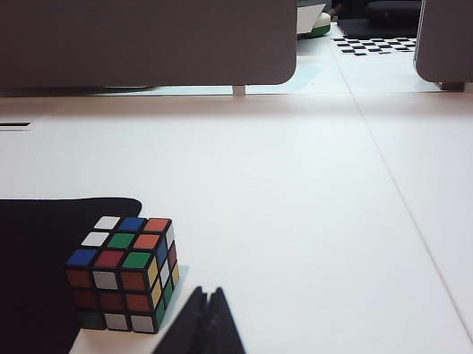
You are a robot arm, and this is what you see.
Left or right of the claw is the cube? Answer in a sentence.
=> Horizontally, the cube is offset from the gripper to the left.
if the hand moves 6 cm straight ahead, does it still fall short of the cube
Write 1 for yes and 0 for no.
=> 1
